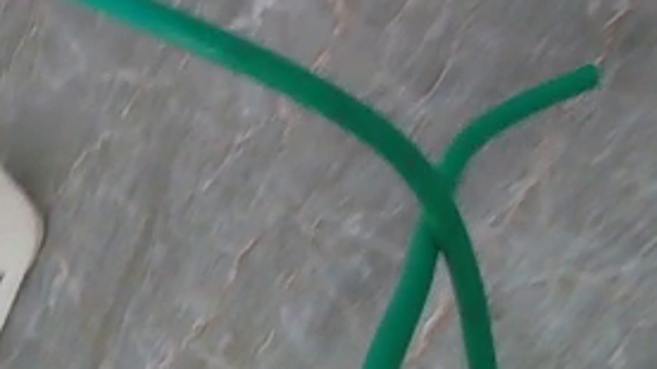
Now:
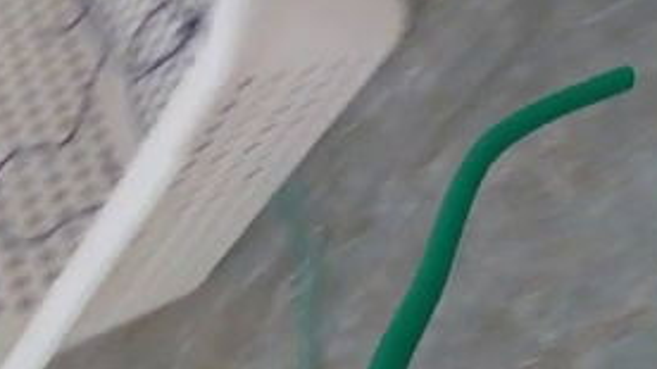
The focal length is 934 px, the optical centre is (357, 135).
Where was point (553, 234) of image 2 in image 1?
out of view
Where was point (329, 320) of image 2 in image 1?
out of view
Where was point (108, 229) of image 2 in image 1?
out of view
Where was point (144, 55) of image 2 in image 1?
out of view
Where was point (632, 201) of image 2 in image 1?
[287, 361]
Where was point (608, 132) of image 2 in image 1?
[248, 295]
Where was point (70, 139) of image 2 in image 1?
out of view
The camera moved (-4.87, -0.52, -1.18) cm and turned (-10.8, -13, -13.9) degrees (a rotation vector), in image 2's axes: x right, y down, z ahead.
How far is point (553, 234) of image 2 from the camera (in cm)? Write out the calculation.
Match in image 1: out of view, so can't triangulate
Depth by eye ~ 28.7 cm
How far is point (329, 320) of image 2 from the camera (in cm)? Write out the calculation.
Match in image 1: out of view, so can't triangulate
Depth by eye ~ 36.8 cm
